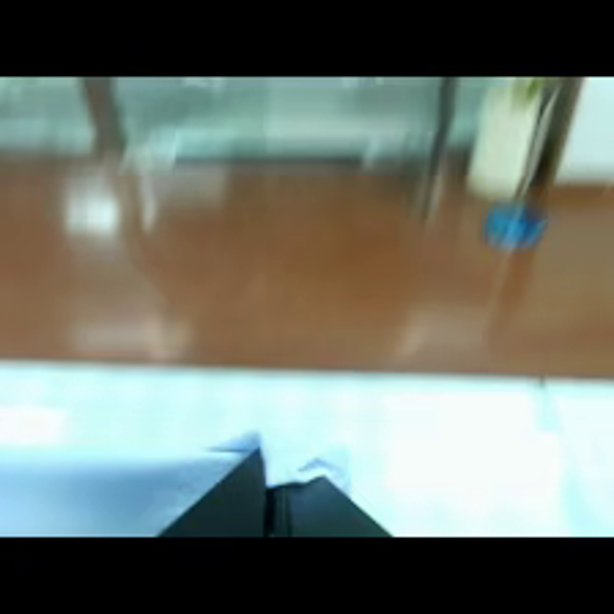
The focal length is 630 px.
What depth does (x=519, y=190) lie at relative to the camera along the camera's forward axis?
89.2cm

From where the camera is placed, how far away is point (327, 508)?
14.6 centimetres
